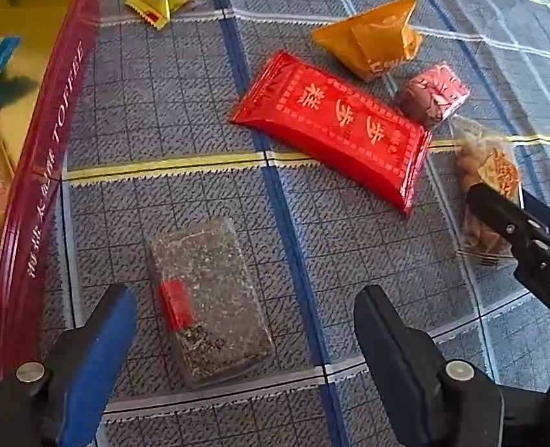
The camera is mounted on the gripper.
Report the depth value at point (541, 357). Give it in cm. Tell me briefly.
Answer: Roughly 21.2cm.
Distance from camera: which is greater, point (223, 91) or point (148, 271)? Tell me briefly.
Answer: Point (223, 91) is more distant.
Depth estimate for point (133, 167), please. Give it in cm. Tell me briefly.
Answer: I'd estimate 18.5cm.
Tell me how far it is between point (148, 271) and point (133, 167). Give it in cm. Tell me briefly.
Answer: Close to 5.2cm.
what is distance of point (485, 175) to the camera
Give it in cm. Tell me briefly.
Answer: Point (485, 175) sits about 22.3cm away.
